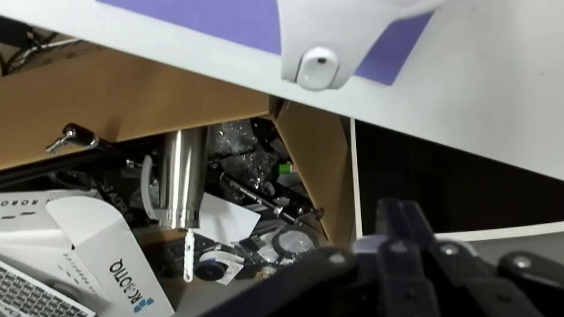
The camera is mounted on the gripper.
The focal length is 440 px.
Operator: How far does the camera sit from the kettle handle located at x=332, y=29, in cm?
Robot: 18.0 cm.
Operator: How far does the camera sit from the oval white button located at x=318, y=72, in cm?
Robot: 20.3 cm.
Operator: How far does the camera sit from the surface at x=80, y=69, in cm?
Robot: 101.6 cm.
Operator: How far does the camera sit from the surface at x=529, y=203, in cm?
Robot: 93.8 cm.
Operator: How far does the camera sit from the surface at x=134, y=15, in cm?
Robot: 37.9 cm.
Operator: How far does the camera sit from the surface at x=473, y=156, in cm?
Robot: 104.4 cm.
